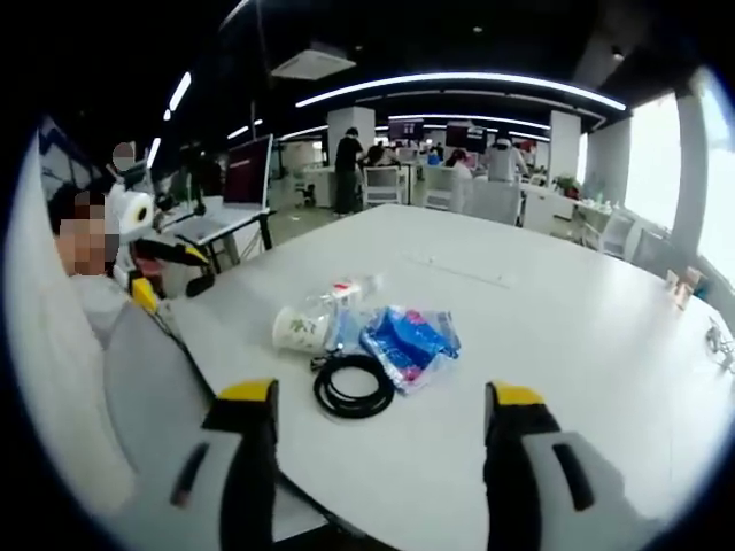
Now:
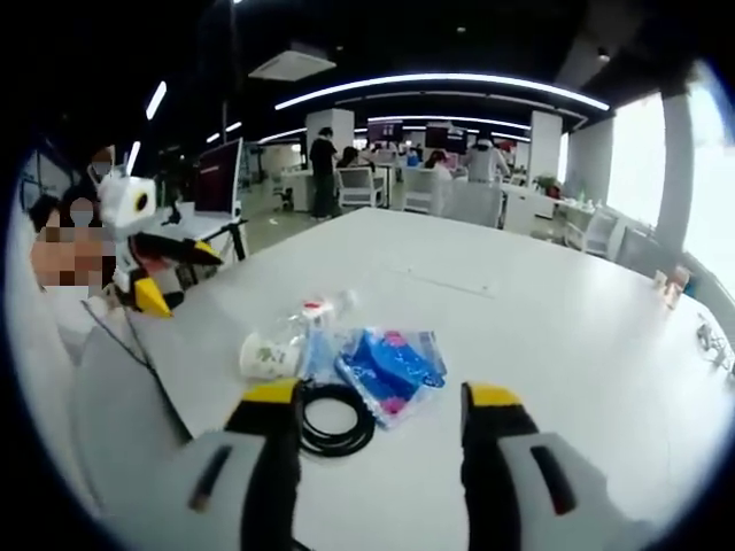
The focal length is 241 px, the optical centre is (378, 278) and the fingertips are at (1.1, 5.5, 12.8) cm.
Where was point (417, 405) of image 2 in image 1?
[433, 374]
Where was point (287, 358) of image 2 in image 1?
[317, 330]
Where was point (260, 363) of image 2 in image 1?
[292, 333]
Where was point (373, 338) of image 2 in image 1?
[396, 314]
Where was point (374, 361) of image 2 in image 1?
[397, 334]
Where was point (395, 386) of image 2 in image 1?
[414, 357]
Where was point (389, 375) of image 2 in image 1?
[409, 347]
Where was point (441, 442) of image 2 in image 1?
[455, 410]
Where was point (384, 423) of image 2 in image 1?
[403, 389]
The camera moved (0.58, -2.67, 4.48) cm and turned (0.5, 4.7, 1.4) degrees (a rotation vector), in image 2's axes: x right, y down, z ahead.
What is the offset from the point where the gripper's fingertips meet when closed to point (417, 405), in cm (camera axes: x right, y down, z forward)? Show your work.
Same point in image 1: (433, 374)
Lens distortion: too large to triangulate
Depth by eye ≈ 29.3 cm
Right of the camera ≈ 5.4 cm
Down from the camera ≈ 17.3 cm
Offset = (right, down, depth) - fingertips = (5.4, 17.3, 29.3) - (1.1, 5.5, 12.8) = (4.3, 11.8, 16.5) cm
Between the fingers? no
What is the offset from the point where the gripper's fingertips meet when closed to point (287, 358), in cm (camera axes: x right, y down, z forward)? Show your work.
Same point in image 1: (317, 330)
Lens distortion: too large to triangulate
Depth by eye ≈ 30.2 cm
Right of the camera ≈ -12.4 cm
Down from the camera ≈ 11.0 cm
Offset = (right, down, depth) - fingertips = (-12.4, 11.0, 30.2) - (1.1, 5.5, 12.8) = (-13.5, 5.5, 17.4) cm
Between the fingers? no
